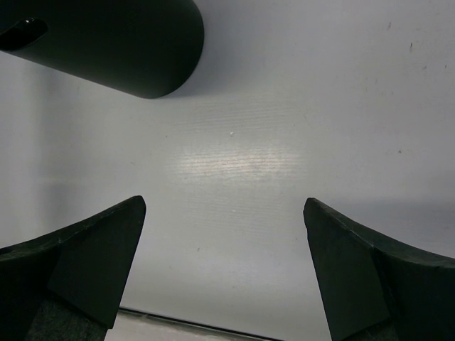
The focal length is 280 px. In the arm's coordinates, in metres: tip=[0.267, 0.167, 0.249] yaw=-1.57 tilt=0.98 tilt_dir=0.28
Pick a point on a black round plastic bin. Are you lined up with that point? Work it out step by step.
Black round plastic bin: pixel (138, 47)
Going straight down, the gripper lands at: (298, 191)
Offset right in the picture ≈ -0.153 m
Offset up in the picture ≈ 0.163 m
Picture right, in the arm's axes = (cos(yaw), sin(yaw)) = (cos(-1.57), sin(-1.57)) = (0.001, -1.000)
Picture up, in the arm's axes = (-sin(yaw), cos(yaw)) = (1.000, 0.001)
Move = offset right × picture right + offset up × picture up = -0.153 × (0.001, -1.000) + 0.163 × (1.000, 0.001) = (0.163, 0.153) m
Goal = tip + move = (0.267, 0.167) + (0.163, 0.153) = (0.430, 0.320) m
Distance to move = √(0.163² + 0.153²) = 0.224 m
Lined up (within 0.02 m)? 0.224 ≥ 0.02, so no
